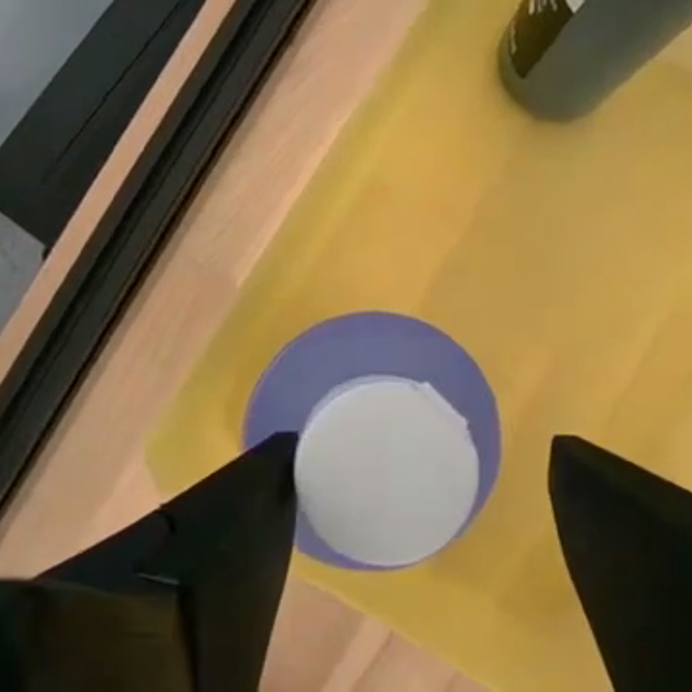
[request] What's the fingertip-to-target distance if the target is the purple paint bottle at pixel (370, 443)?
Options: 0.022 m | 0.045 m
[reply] 0.022 m
